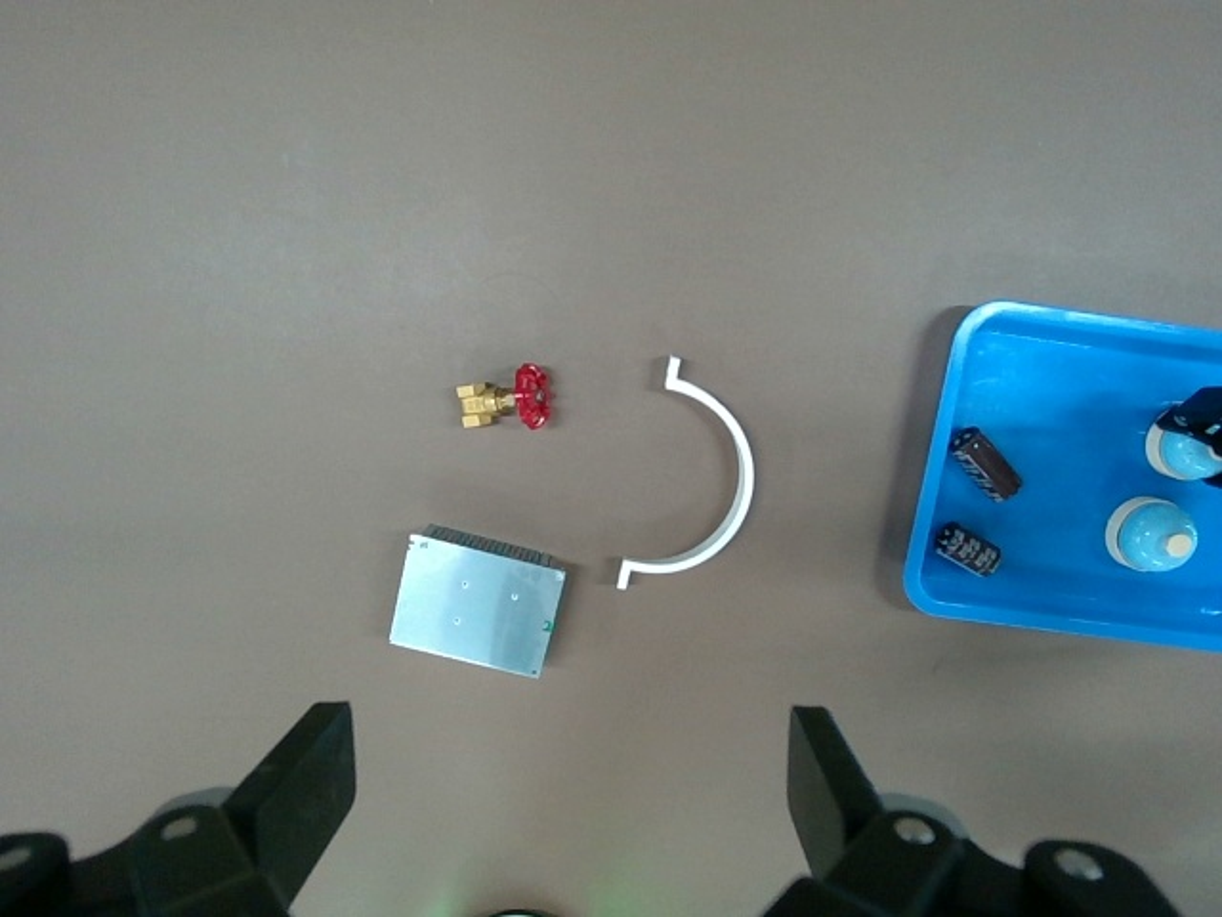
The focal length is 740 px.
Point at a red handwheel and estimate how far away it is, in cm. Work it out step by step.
Pixel: (531, 386)
Edge pixels: (532, 363), (532, 428)
Apparent size = 428 - 363 = 65 px
True size ≈ 5.1 cm
Depth = focal length · true size / apparent size = 740 · 5.1 / 65 = 58.1 cm
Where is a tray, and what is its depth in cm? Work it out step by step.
Pixel: (1066, 386)
Edge pixels: (1060, 631), (1099, 315)
Apparent size = √((1099 - 1060)² + (631 - 315)²) = 318 px
True size ≈ 26.4 cm
Depth = focal length · true size / apparent size = 740 · 26.4 / 318 = 61.4 cm
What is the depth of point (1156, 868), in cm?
70.2
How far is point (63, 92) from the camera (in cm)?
57.1
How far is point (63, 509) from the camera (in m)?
0.630
